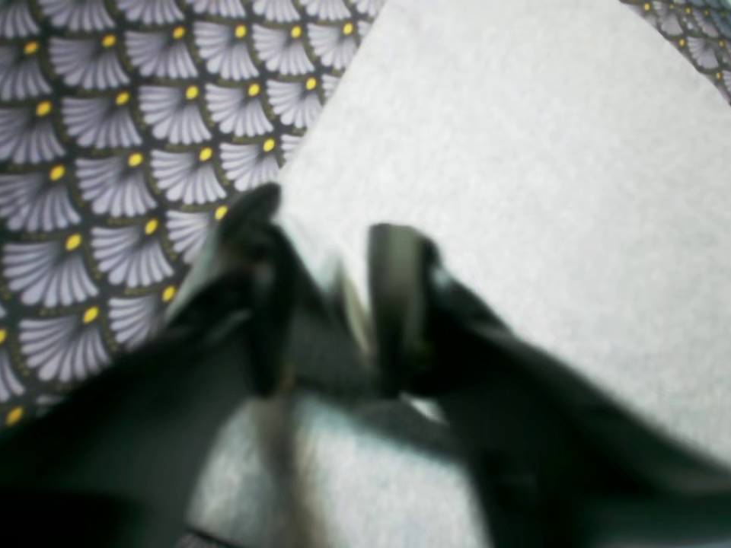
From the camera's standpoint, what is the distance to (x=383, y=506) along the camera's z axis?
16.6 centimetres

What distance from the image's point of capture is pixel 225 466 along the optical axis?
15.0cm

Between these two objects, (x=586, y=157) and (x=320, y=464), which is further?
(x=586, y=157)

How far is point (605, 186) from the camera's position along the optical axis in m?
0.25

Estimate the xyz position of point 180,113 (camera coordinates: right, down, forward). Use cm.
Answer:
(-8.0, -6.9, 17.4)

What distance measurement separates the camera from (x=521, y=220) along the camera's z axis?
0.736ft

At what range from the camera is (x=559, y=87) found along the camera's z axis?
0.851 ft

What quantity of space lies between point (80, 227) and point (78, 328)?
3.9 centimetres

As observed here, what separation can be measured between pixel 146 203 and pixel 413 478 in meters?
0.16

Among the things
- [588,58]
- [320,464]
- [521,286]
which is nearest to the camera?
[320,464]

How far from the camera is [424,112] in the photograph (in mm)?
219

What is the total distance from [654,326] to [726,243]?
9.6cm

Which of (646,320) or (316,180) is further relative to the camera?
(646,320)

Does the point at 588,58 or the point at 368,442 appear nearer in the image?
the point at 368,442

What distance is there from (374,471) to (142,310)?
4.39 inches

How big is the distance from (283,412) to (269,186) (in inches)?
3.76

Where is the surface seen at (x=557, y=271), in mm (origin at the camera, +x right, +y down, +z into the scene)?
(100, -1, 225)

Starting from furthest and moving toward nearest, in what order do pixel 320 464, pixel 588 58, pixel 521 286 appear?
pixel 588 58
pixel 521 286
pixel 320 464

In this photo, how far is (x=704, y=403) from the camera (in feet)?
0.79

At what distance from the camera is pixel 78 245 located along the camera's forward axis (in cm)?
14.9

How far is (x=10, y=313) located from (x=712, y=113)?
1.407 feet

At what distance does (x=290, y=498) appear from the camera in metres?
0.15

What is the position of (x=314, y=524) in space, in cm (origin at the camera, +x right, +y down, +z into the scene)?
(-2.0, 9.6, 15.6)
